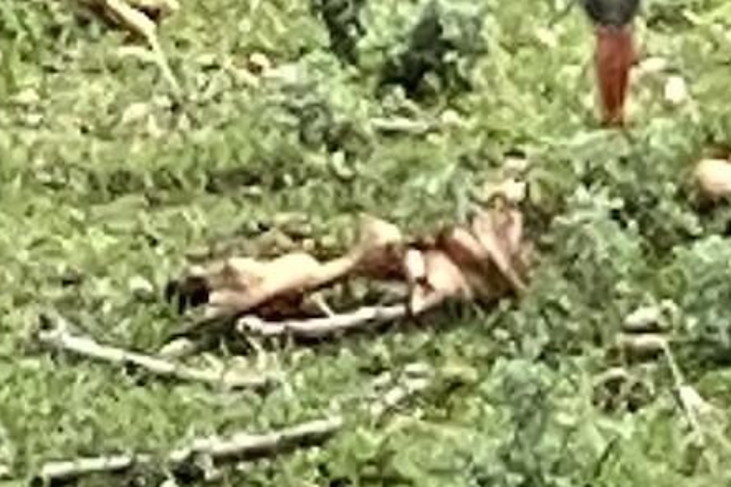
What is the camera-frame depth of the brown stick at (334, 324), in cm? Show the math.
Opposite edges: (237, 329), (410, 313)
Actual size across the view ≈ 21.6 cm
Size in pixels = √((410 − 237)² + (329 − 313)²) = 174 px
Focal length ≈ 5420 px
Depth = focal length × actual size ÷ size in pixels = 5420 × 21.6 ÷ 174 = 672.8 cm
